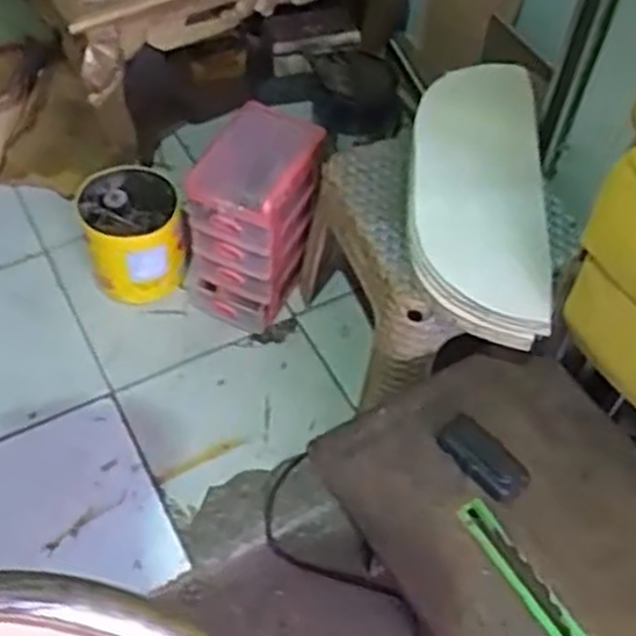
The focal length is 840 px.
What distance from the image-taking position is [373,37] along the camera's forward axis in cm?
153.6

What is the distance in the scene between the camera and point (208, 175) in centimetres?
119.3

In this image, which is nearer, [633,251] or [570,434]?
[633,251]

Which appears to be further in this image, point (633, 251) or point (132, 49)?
point (132, 49)

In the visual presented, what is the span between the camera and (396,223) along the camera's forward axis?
105.8 cm

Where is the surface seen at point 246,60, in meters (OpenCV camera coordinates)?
(-0.136, -0.492, 1.612)

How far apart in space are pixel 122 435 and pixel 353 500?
1.314 ft

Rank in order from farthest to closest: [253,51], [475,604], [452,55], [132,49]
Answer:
[253,51] → [452,55] → [132,49] → [475,604]

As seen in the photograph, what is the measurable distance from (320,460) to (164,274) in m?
0.44

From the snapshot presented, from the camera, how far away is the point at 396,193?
42.68 inches

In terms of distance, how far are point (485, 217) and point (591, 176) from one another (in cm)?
15.1

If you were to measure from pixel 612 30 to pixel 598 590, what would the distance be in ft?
2.29

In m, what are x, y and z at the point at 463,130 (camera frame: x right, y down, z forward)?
(0.182, -0.234, 1.042)

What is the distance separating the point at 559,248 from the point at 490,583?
0.44 meters

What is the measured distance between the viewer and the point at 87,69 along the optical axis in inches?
46.53

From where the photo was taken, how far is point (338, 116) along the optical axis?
1402 mm

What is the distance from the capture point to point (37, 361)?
4.553 ft

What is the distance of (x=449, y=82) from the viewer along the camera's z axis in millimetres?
1155

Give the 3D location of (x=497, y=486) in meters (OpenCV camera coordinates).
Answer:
(0.198, 0.185, 0.924)

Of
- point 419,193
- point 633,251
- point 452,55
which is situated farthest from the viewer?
point 452,55

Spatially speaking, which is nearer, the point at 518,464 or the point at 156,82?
the point at 518,464

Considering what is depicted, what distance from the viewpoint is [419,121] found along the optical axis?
1.08m

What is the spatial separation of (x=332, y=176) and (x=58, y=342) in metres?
0.56
